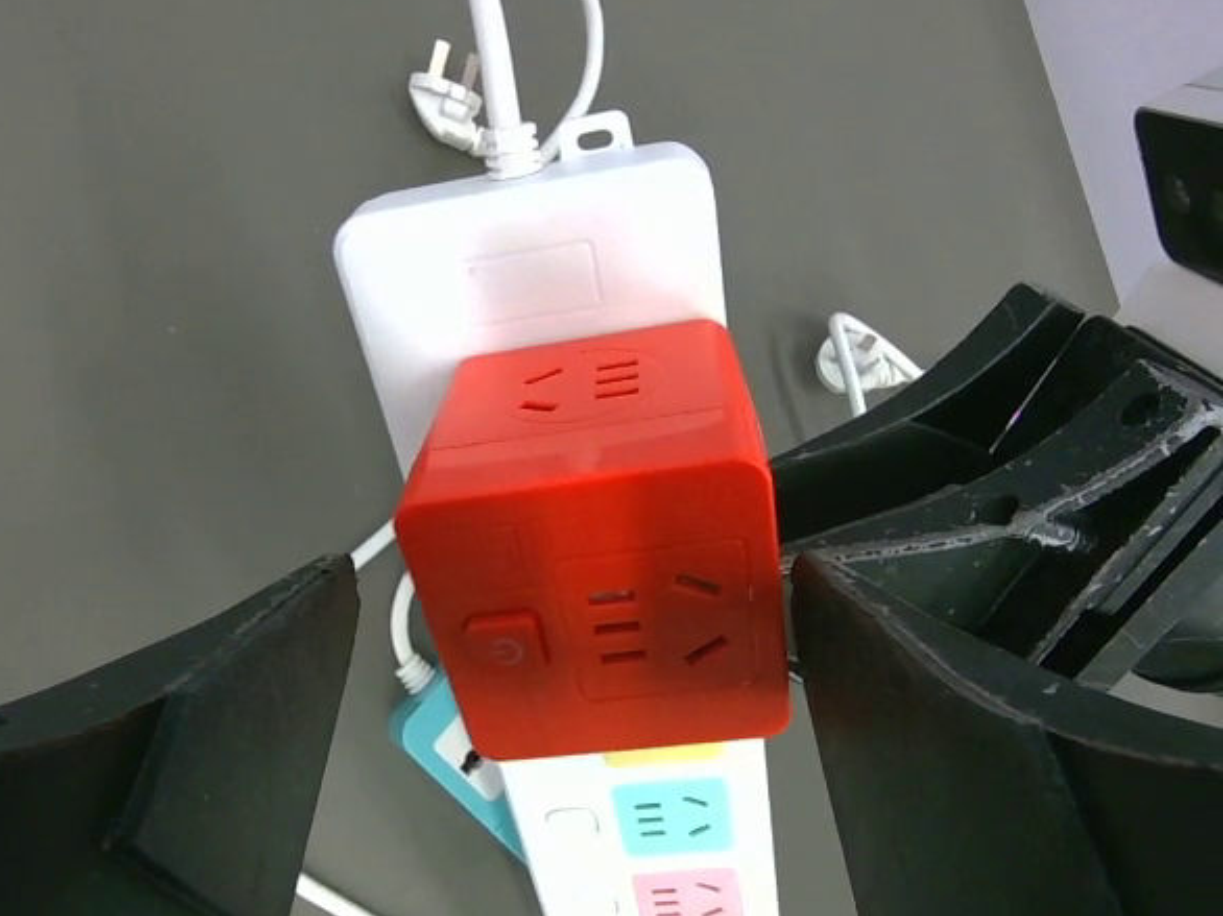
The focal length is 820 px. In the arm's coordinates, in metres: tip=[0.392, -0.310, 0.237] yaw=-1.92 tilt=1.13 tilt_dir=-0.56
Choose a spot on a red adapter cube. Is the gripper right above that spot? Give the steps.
Red adapter cube: pixel (589, 518)
Where the gripper would land: (571, 573)
Offset right in the picture ~ -0.009 m (measured in the arm's xy plane; from this camera angle, the point appears right of the landing spot)
Offset up in the picture ~ 0.005 m
Picture right, in the arm's axes = (cos(yaw), sin(yaw)) = (cos(-1.92), sin(-1.92)) = (-0.342, -0.940)
Picture up, in the arm's axes = (-sin(yaw), cos(yaw)) = (0.940, -0.342)
Move = offset right * picture right + offset up * picture up = -0.009 * (-0.342, -0.940) + 0.005 * (0.940, -0.342) = (0.008, 0.007) m
Target = tip + move = (0.392, -0.310) + (0.008, 0.007) = (0.400, -0.303) m
Distance to move = sqrt(0.008**2 + 0.007**2) = 0.011 m
Lined up (within 0.02 m)? 0.011 < 0.02, so yes
